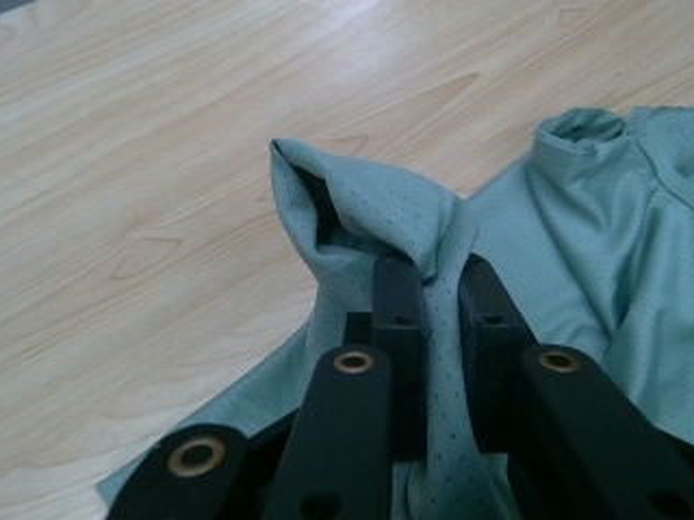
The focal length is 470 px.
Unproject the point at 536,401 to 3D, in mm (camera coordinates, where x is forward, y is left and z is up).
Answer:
(64, -27, -20)

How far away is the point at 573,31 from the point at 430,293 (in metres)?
0.237

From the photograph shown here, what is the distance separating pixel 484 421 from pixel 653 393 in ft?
0.413

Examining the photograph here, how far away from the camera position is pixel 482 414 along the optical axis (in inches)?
3.14

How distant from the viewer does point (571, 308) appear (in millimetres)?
189

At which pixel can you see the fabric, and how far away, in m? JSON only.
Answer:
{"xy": [406, 222], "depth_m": 0.106}

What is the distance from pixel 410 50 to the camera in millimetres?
252

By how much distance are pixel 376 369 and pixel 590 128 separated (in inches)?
7.89

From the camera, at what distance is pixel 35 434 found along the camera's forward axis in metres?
0.180

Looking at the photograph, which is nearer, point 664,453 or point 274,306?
point 664,453

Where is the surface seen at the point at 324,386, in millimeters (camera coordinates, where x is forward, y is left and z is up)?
(68, 3, -18)

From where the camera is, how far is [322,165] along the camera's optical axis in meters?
0.114

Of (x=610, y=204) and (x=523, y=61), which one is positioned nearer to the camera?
(x=610, y=204)

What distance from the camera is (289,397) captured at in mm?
175

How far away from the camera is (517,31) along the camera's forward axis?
0.256m

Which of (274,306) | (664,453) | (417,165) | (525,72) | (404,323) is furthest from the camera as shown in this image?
(525,72)

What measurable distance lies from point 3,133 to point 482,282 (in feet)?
0.826

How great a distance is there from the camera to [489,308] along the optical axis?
0.083 meters
